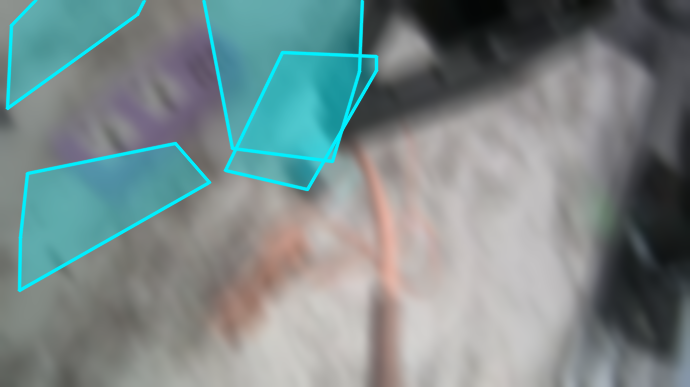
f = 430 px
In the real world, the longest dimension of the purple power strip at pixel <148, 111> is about 157mm.
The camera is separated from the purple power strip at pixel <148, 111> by 333mm.
